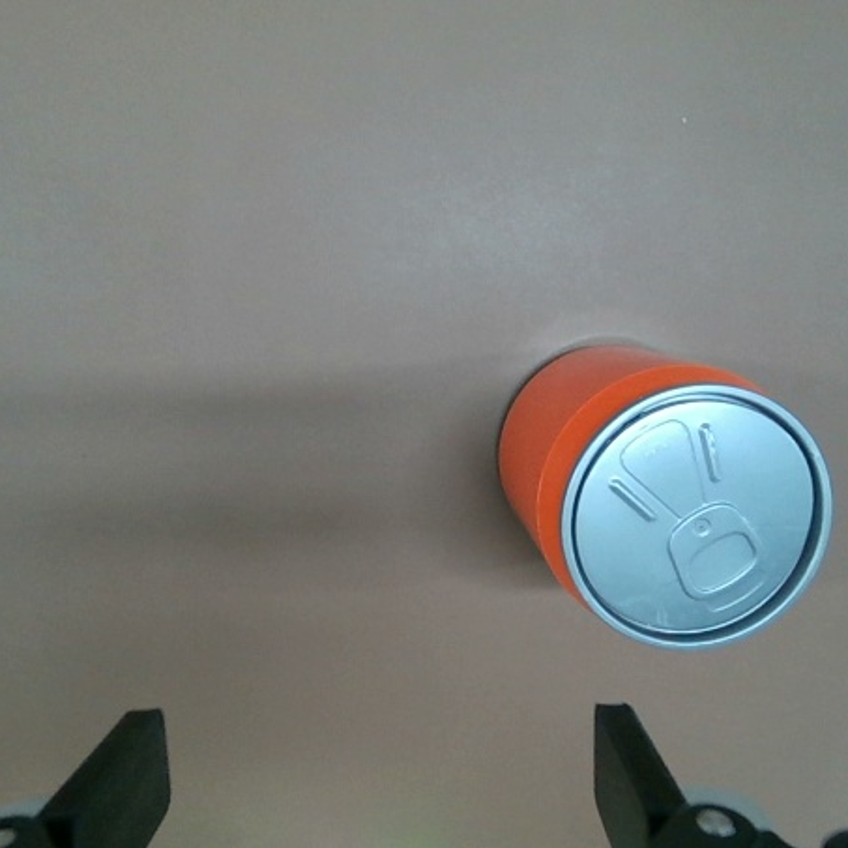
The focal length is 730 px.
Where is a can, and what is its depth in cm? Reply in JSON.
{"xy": [669, 491], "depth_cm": 42.1}
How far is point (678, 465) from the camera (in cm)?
41.7
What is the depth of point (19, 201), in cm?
55.8
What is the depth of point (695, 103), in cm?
56.3
